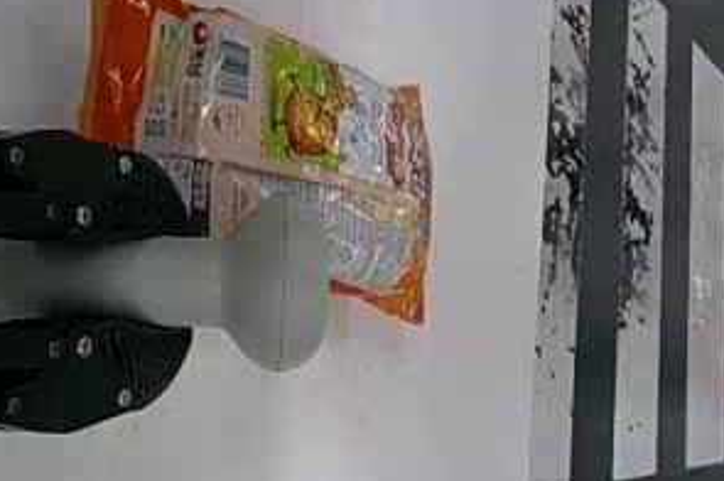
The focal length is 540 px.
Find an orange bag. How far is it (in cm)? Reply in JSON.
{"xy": [258, 119], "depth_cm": 27.5}
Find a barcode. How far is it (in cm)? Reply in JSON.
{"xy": [234, 52], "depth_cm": 27.1}
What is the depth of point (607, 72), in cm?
223.9
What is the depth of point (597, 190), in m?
2.139
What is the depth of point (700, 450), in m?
2.686
